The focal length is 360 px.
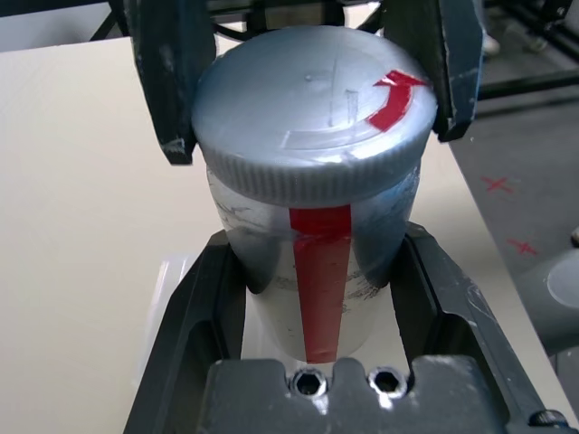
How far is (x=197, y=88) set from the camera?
8.1 cm

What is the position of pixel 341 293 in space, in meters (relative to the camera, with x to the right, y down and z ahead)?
(0.014, 0.020, 0.096)

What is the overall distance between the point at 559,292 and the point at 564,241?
0.91 metres

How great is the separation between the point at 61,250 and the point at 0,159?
18.1 centimetres

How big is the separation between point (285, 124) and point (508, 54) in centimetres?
216.0

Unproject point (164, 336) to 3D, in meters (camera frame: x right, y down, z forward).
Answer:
(-0.027, 0.026, 0.077)

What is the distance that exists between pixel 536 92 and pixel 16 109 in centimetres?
192.8

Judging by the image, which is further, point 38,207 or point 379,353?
point 38,207

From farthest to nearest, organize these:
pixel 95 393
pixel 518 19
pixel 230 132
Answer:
pixel 518 19, pixel 95 393, pixel 230 132

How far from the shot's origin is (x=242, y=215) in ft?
0.25

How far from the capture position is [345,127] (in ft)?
0.21

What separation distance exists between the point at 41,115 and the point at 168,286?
1.123ft

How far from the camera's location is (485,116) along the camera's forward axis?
60.23 inches

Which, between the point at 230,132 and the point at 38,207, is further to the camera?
the point at 38,207

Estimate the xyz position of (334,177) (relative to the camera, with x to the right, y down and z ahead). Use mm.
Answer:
(8, -7, 63)

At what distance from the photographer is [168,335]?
77 mm

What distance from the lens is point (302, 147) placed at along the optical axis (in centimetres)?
6.3

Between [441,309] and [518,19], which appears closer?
[441,309]

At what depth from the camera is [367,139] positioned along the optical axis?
64 mm

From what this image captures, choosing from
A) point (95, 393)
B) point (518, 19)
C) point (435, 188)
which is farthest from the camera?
point (518, 19)

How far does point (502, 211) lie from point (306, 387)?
4.423 ft

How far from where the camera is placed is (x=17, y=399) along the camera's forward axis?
227 millimetres

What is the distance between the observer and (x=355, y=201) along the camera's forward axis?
6.9 cm
